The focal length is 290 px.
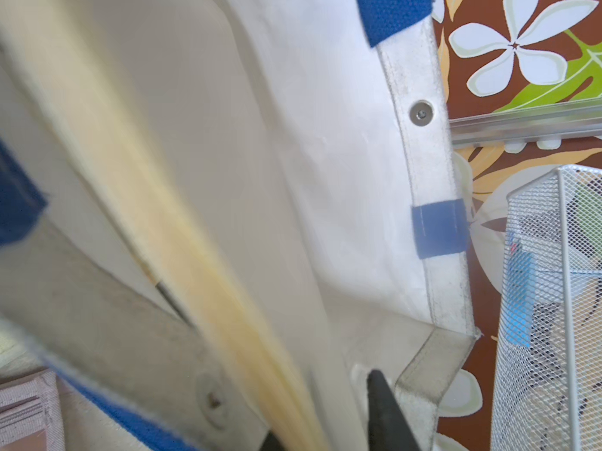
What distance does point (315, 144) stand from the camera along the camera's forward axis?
0.214 m

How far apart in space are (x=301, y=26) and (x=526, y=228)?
211 mm

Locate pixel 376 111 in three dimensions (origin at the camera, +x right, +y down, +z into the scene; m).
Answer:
(0.049, -0.068, 0.181)

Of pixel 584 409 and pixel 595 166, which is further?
pixel 595 166

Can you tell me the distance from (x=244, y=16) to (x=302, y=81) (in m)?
0.046

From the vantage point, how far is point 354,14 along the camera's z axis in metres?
0.148

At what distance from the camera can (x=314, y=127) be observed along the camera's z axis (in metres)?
0.206

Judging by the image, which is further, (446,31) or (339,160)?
(446,31)

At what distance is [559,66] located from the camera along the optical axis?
12.24 inches

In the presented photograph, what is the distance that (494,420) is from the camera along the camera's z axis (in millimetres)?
177

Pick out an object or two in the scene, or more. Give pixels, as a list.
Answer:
- cream-yellow pencil pouch (143, 180)

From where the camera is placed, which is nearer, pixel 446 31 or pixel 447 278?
pixel 447 278

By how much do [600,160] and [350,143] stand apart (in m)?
0.346

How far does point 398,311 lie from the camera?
239 mm

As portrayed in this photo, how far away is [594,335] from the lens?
0.232 metres

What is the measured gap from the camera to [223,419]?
0.254ft

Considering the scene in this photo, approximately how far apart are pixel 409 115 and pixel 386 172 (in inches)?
1.56

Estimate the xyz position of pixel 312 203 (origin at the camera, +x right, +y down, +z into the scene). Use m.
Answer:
(0.011, -0.017, 0.240)
